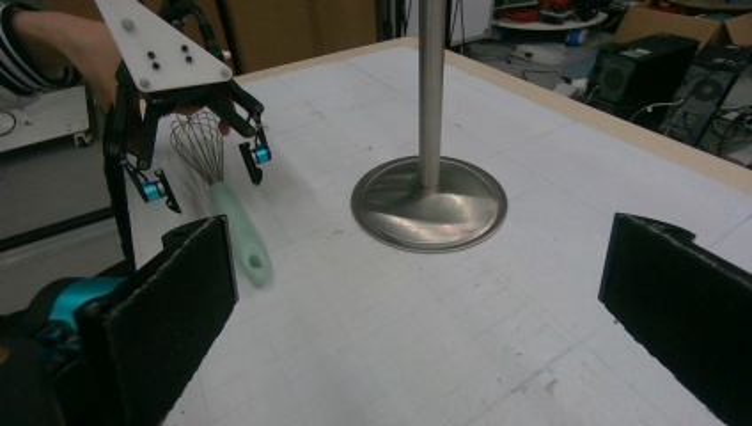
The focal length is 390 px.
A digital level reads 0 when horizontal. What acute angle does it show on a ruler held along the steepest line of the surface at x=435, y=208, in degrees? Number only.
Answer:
2
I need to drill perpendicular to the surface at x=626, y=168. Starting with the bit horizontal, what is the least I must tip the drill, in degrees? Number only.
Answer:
90
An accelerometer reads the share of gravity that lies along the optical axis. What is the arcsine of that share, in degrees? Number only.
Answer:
40
